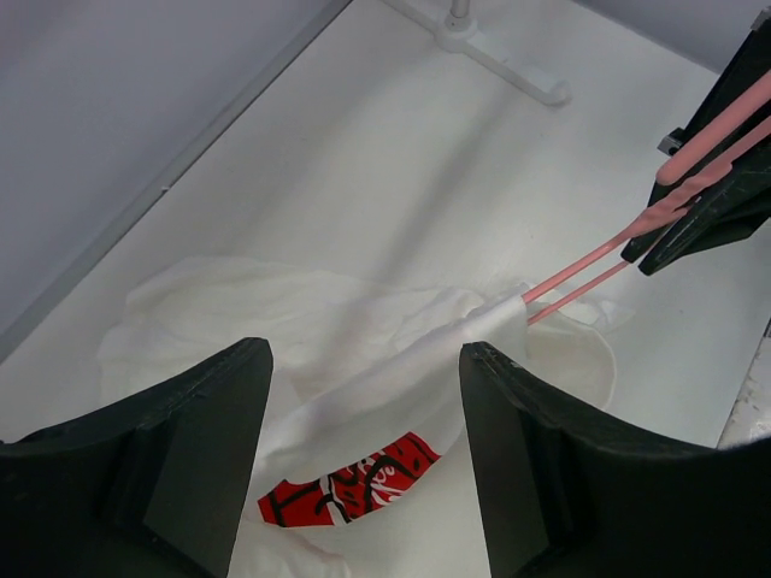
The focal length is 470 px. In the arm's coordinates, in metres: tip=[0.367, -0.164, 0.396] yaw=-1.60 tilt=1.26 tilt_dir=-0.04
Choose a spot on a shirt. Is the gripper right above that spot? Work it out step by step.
Shirt: pixel (363, 326)
Where the gripper would land: (363, 444)
Gap right in the picture ≈ -0.002 m
Gap up in the picture ≈ 0.128 m
Picture right, in the arm's axes = (cos(yaw), sin(yaw)) = (cos(-1.60), sin(-1.60)) = (-0.029, -1.000)
Picture up, in the arm's axes = (-sin(yaw), cos(yaw)) = (1.000, -0.029)
Move = gap right × picture right + gap up × picture up = -0.002 × (-0.029, -1.000) + 0.128 × (1.000, -0.029) = (0.128, -0.002) m
Goal = tip + move = (0.367, -0.164) + (0.128, -0.002) = (0.495, -0.166) m
Distance to move = √(0.128² + (-0.002)²) = 0.128 m
Lined up (within 0.02 m)? 0.128 ≥ 0.02, so no
